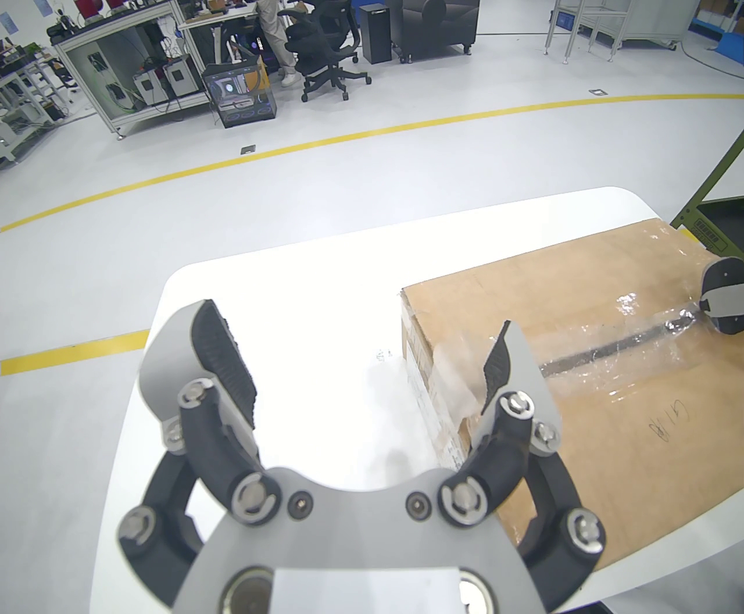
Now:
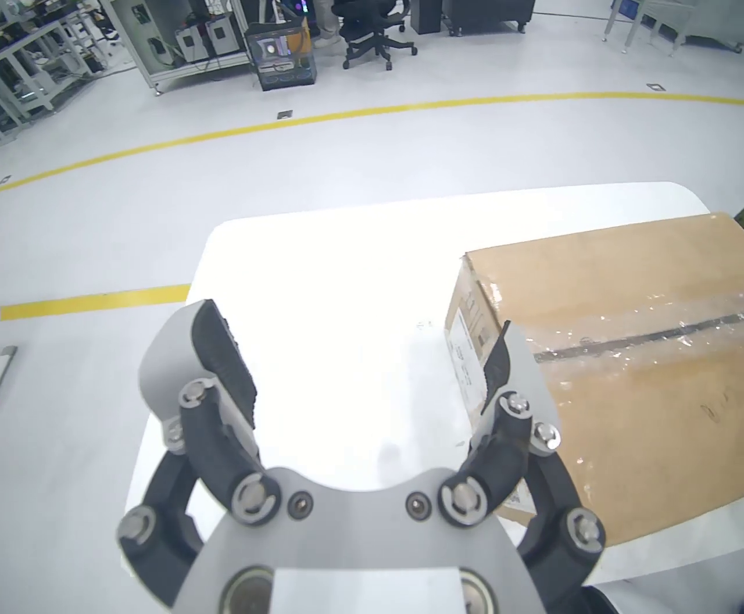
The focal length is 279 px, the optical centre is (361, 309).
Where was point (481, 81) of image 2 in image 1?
[433, 103]
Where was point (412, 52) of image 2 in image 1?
[367, 81]
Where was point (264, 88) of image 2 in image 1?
[225, 125]
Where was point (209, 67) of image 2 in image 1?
[170, 109]
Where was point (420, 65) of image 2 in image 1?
[375, 93]
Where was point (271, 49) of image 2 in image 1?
[229, 87]
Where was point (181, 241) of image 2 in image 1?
[150, 283]
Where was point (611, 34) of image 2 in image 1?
[551, 46]
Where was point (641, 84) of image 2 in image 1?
[584, 91]
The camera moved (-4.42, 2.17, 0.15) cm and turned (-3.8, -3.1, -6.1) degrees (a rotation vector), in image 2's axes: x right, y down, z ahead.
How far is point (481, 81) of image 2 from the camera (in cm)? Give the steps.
Match in image 1: (433, 103)
Lens distortion: too large to triangulate
Depth ≈ 211.3 cm
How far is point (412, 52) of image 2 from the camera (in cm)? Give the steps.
Match in image 1: (367, 81)
Lens distortion: too large to triangulate
Depth ≈ 248.0 cm
